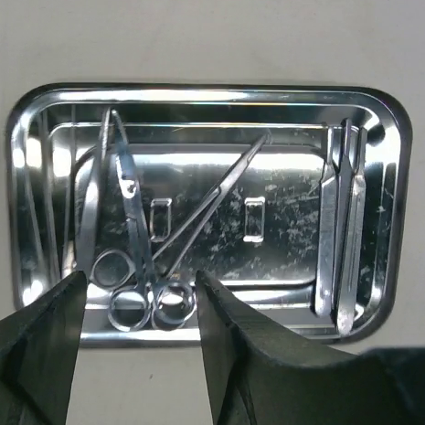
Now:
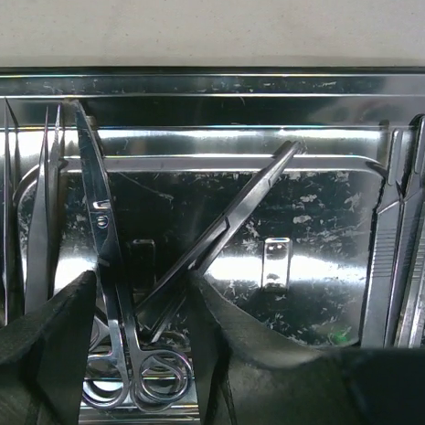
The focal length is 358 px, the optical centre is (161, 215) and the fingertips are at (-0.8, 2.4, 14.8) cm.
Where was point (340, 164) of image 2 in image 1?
[295, 150]
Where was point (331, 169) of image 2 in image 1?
[289, 153]
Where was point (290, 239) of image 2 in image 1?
[263, 201]
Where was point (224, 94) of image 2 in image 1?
[216, 103]
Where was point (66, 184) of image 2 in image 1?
[109, 162]
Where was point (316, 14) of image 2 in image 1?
[275, 53]
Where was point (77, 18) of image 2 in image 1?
[121, 53]
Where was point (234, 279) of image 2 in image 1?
[225, 230]
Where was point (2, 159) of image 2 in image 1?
[68, 144]
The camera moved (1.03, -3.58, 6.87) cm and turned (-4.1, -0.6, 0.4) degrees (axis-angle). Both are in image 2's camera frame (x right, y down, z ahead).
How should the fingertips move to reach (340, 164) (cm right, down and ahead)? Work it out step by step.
Same point in image 1: (295, 150)
Lens distortion: small
With the camera's turn undone = (295, 150) rotated by (4.1, 0.6, -0.4) degrees = (301, 122)
Disparity in y = 122 - 164 = -42 px
Pixels from centre = 122 - 215 = -93 px
Depth = (focal length * move down - pixels from centre * move ahead) / disparity = (358 * (-3.58) - (-93) * 6.87) / (-42) = (-1281.64 - (-638.91)) / (-42) = -642.73 / (-42) = 15.3 cm
Right of the camera = (x - centre x) * depth / focal length = (340 - 161) * 15.3 / 358 = 7.7 cm
Down from the camera = (y - centre y) * depth / focal length = (164 - 215) * 15.3 / 358 = -2.2 cm
From the fingertips = (right, down, depth) - fingertips = (7.7, -2.2, 15.3) - (-0.8, 2.4, 14.8) = (8.5, -4.6, 0.5) cm
Is that point where the fingertips would close? no
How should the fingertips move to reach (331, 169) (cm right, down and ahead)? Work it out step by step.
Same point in image 1: (289, 153)
Lens distortion: small
With the camera's turn undone = (289, 153) rotated by (4.1, 0.6, -0.4) degrees = (295, 125)
Disparity in y = 125 - 169 = -44 px
Pixels from centre = 125 - 215 = -90 px
Depth = (focal length * move down - pixels from centre * move ahead) / disparity = (358 * (-3.58) - (-90) * 6.87) / (-44) = (-1281.64 - (-618.3)) / (-44) = -663.34 / (-44) = 15.1 cm
Right of the camera = (x - centre x) * depth / focal length = (331 - 161) * 15.1 / 358 = 7.2 cm
Down from the camera = (y - centre y) * depth / focal length = (169 - 215) * 15.1 / 358 = -1.9 cm
From the fingertips = (right, down, depth) - fingertips = (7.2, -1.9, 15.1) - (-0.8, 2.4, 14.8) = (8.0, -4.3, 0.3) cm
Is that point where the fingertips would close? no
